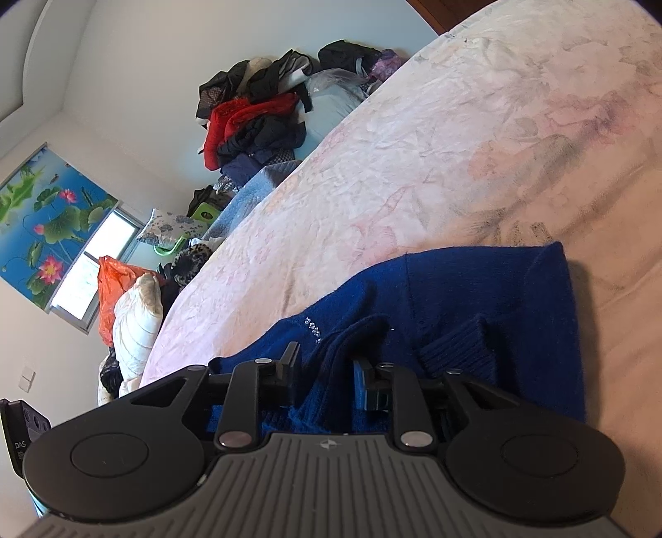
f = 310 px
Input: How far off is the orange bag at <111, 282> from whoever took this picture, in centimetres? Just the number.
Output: 111.3
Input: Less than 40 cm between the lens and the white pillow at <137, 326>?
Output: no
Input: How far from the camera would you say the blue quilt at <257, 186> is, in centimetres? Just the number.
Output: 87.3
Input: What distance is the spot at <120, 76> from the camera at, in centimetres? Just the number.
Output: 182.3
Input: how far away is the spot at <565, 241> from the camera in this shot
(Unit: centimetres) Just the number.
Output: 11.1
